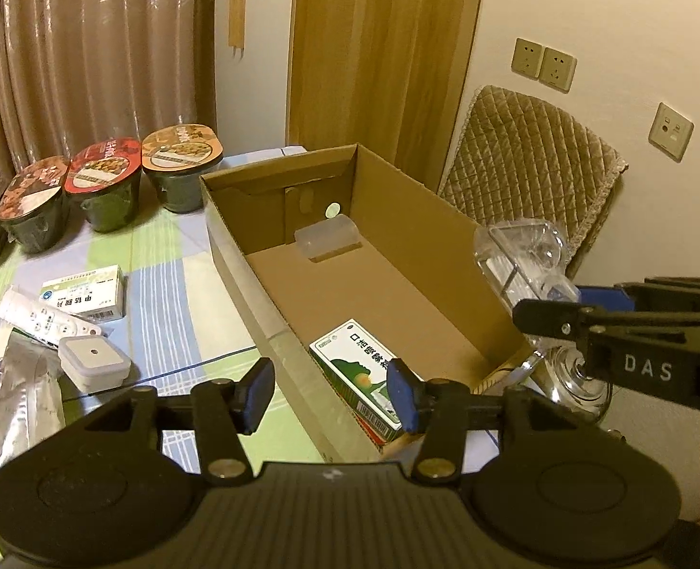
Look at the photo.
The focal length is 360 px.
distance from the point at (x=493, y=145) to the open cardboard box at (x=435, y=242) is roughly 538 millimeters
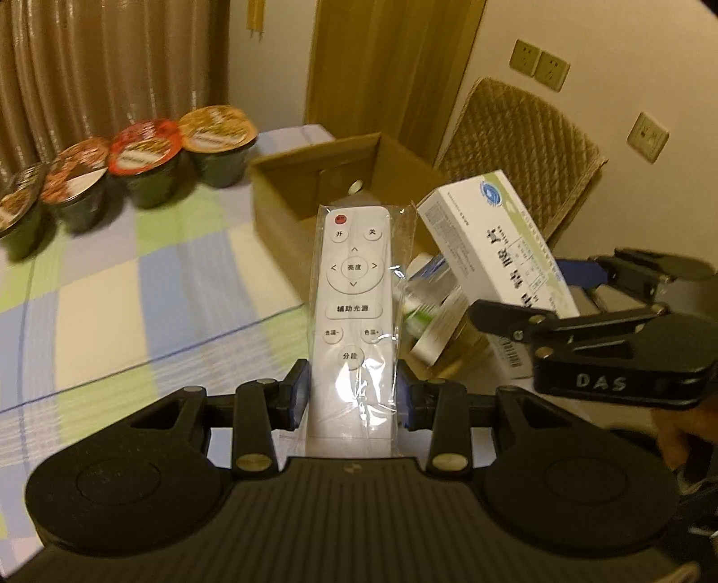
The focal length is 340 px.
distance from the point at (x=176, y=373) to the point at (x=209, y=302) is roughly 103 millimeters
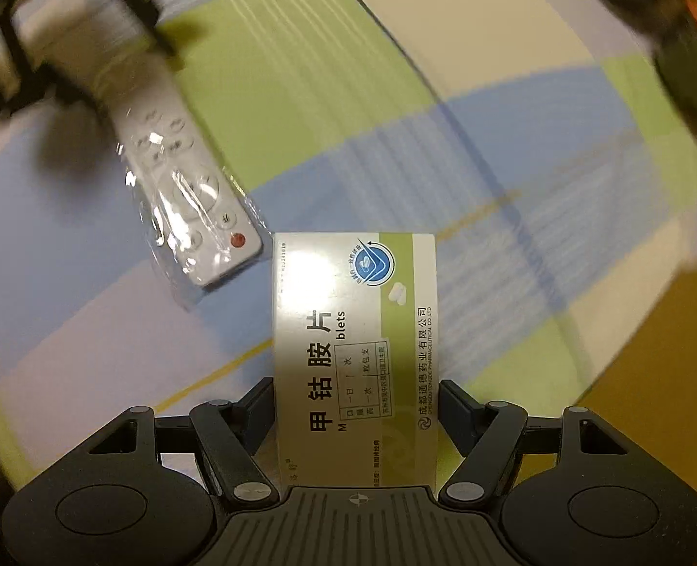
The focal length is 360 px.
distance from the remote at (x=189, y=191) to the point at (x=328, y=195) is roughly 71 millimeters
